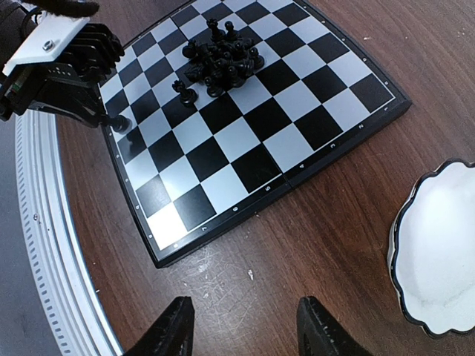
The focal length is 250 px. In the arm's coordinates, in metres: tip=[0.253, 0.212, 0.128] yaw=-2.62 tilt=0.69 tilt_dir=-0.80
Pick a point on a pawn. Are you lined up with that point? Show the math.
Pawn: at (188, 96)
Spot straight below the gripper: (274, 273)
Offset right in the image ≈ -0.070 m
Offset up in the image ≈ 0.164 m
Image right, in the arm's axes = (cos(yaw), sin(yaw)) = (cos(-2.62), sin(-2.62)) = (-0.867, -0.498)
Image up, in the arm's axes = (-sin(yaw), cos(yaw)) = (0.498, -0.867)
Move = offset right × image right + offset up × image up = -0.070 × (-0.867, -0.498) + 0.164 × (0.498, -0.867) = (0.142, -0.107) m
Target = tip + move = (0.253, 0.212) + (0.142, -0.107) = (0.395, 0.105) m
Length of the move = √(0.142² + (-0.107)²) = 0.178 m
Lined up (within 0.02 m)? 0.178 ≥ 0.02, so no
